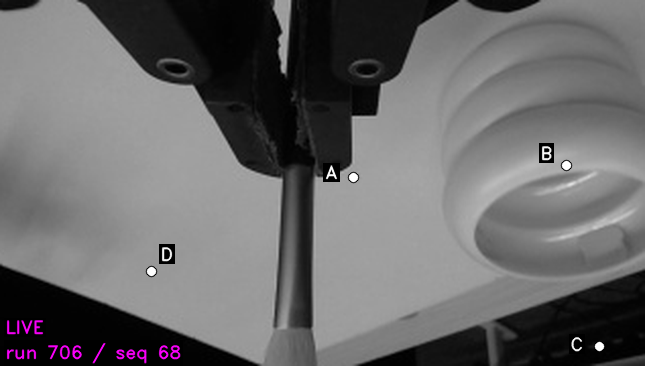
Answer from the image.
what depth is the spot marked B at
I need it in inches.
6.6 in
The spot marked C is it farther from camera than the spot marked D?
yes
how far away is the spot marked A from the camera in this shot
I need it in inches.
13.1 in
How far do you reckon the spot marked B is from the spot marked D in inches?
17.4 in
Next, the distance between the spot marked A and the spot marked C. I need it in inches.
81.8 in
